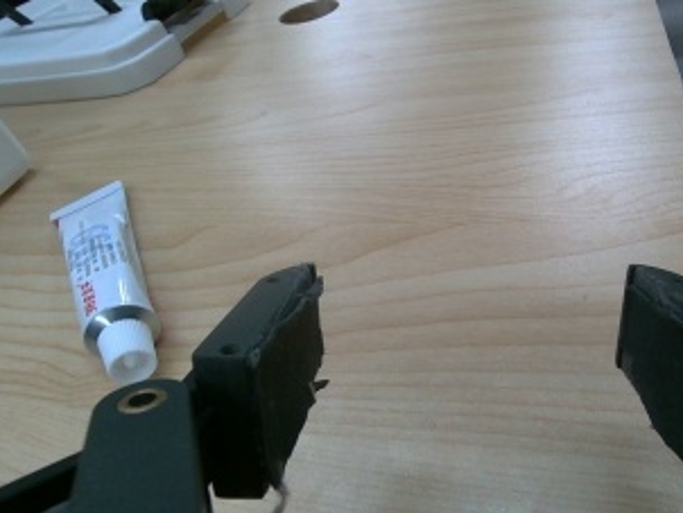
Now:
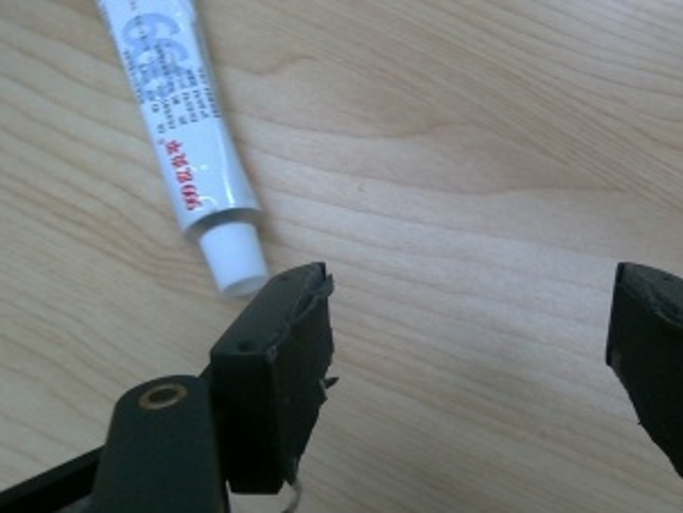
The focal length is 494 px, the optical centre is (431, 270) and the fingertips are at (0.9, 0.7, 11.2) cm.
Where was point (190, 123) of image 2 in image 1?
[102, 269]
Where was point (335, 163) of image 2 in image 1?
[227, 280]
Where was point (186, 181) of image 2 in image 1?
[90, 300]
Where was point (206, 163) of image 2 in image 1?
[108, 286]
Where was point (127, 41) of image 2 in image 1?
[71, 244]
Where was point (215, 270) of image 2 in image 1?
[106, 356]
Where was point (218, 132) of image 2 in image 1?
[123, 269]
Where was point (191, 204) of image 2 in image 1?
[89, 312]
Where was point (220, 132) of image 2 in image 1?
[124, 266]
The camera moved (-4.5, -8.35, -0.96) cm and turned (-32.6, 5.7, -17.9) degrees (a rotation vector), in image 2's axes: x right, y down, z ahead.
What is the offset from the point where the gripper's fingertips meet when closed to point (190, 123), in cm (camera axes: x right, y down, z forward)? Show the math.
Match in image 1: (102, 269)
Lens distortion: small
Without the rotation = (102, 269) rotated by (32.6, -5.7, 17.9) degrees = (-7, -225)
Shift in y = -225 − 123 = -348 px
Pixels from centre = -225 − 270 = -495 px
Depth = (focal length × move down − pixels from centre × move ahead) ÷ shift = (494 × (-8.35) − (-495) × (-0.96)) ÷ (-348) = (-4124.9 − 475.2) ÷ (-348) = -4600.1 ÷ (-348) = 13.2 cm
Right of the camera = (x − centre x) × depth ÷ focal length = (190 − 431) × 13.2 ÷ 494 = -6.4 cm
Down from the camera = (y − centre y) × depth ÷ focal length = (123 − 270) × 13.2 ÷ 494 = -3.9 cm
From the fingertips = (right, down, depth) − fingertips = (-6.4, -3.9, 13.2) − (0.9, 0.7, 11.2) = (-7.3, -4.6, 2.0) cm
Would the fingertips close on that exact spot? no
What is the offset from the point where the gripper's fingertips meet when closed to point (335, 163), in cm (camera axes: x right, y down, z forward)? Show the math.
Match in image 1: (227, 280)
Lens distortion: small
Without the rotation = (227, 280) rotated by (32.6, -5.7, 17.9) degrees = (173, -135)
Shift in y = -135 − 163 = -298 px
Pixels from centre = -135 − 270 = -405 px
Depth = (focal length × move down − pixels from centre × move ahead) ÷ shift = (494 × (-8.35) − (-405) × (-0.96)) ÷ (-298) = (-4124.9 − 388.8) ÷ (-298) = -4513.7 ÷ (-298) = 15.1 cm
Right of the camera = (x − centre x) × depth ÷ focal length = (335 − 431) × 15.1 ÷ 494 = -2.9 cm
Down from the camera = (y − centre y) × depth ÷ focal length = (163 − 270) × 15.1 ÷ 494 = -3.3 cm
From the fingertips = (right, down, depth) − fingertips = (-2.9, -3.3, 15.1) − (0.9, 0.7, 11.2) = (-3.8, -4.0, 3.9) cm
Would the fingertips close on that exact spot? no
